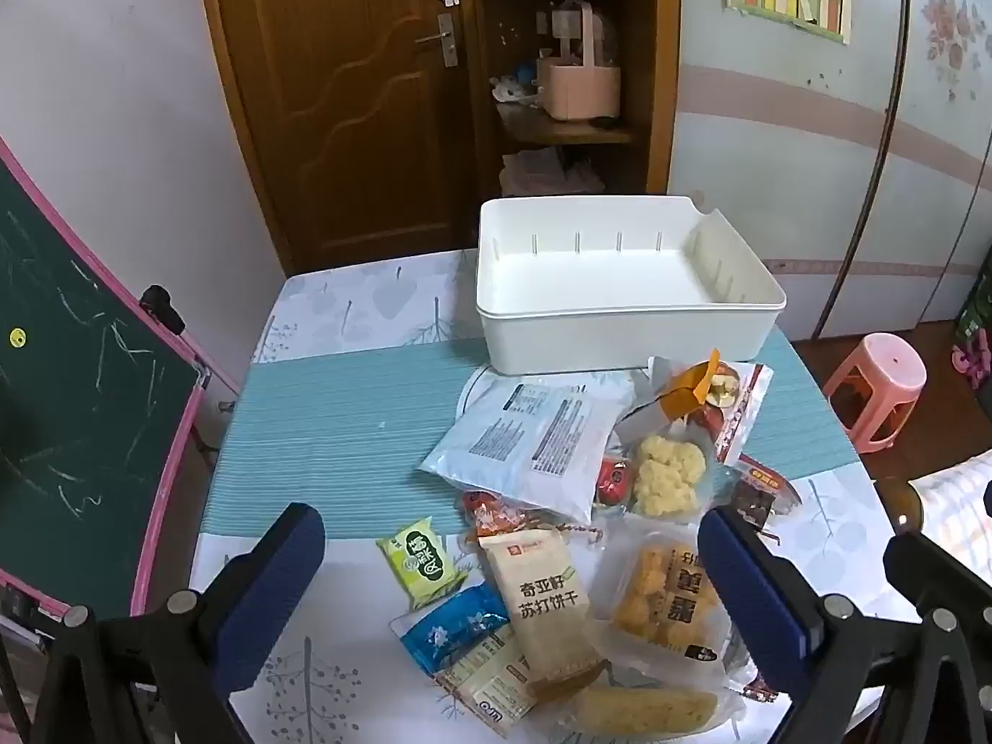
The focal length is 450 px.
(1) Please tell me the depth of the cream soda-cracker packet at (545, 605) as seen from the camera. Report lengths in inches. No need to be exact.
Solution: Around 12 inches
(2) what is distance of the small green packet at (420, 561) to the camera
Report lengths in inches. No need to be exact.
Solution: Around 13 inches
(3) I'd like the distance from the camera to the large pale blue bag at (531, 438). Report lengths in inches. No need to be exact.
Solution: Around 15 inches
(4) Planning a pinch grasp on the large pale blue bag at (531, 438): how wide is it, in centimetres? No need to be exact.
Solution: Around 13 centimetres
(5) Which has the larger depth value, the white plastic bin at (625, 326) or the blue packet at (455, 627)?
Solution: The white plastic bin
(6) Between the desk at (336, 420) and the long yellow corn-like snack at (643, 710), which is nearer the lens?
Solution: The long yellow corn-like snack
